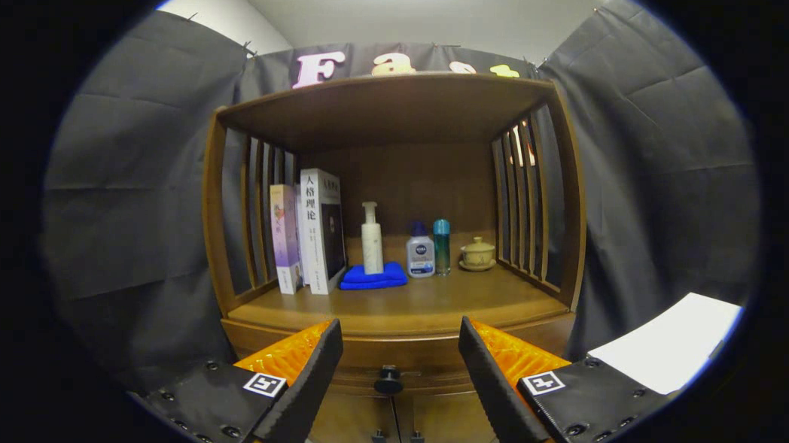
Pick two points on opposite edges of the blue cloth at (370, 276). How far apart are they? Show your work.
True span ≈ 13.0 cm
Opposite edges: (341, 279), (405, 273)
Span in the image = √((405 - 341)² + (279 - 273)²) = 64 px
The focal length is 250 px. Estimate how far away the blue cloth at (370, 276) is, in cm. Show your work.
Depth = focal length · true span / span in the image = 250 · 13.0 / 64 = 50.8 cm
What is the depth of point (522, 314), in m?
0.299
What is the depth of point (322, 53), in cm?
96.1
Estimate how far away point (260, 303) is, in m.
0.373
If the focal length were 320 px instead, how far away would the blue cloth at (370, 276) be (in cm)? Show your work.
Depth = focal length · true span / span in the image = 320 · 13.0 / 64 = 65.0 cm
